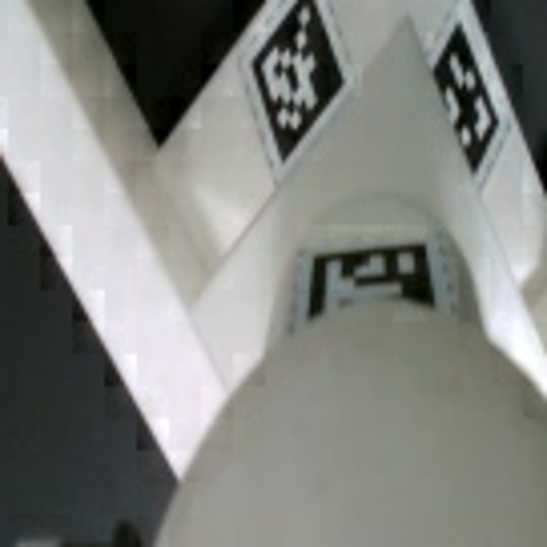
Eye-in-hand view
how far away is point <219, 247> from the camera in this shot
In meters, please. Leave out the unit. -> 0.176
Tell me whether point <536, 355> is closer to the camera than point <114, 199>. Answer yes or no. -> yes
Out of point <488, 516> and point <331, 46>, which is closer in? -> point <488, 516>
